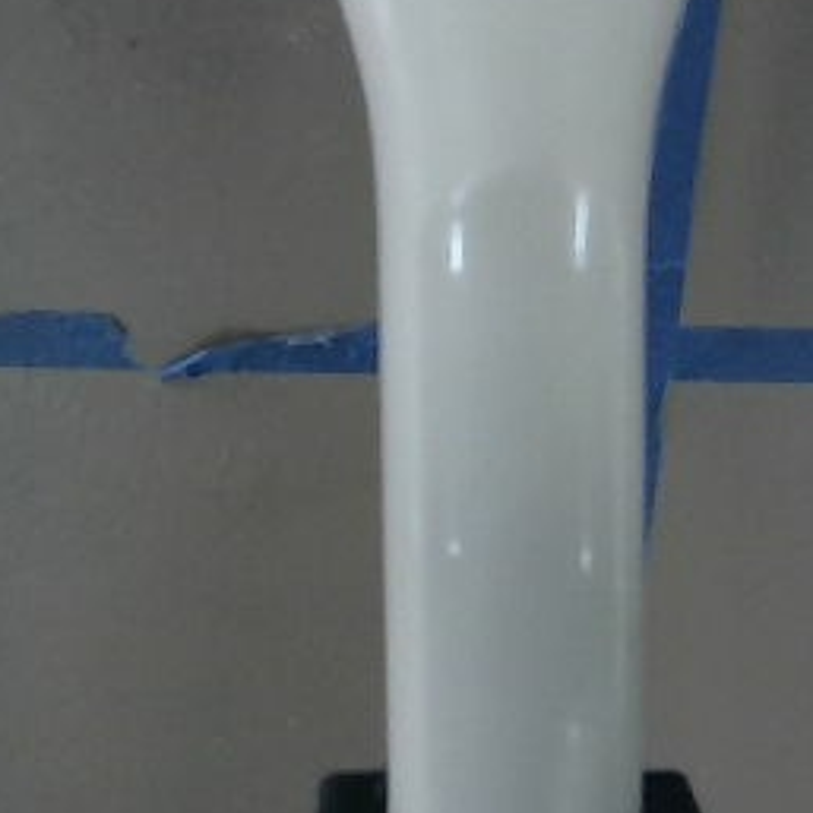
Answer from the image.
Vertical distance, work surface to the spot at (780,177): 0 millimeters
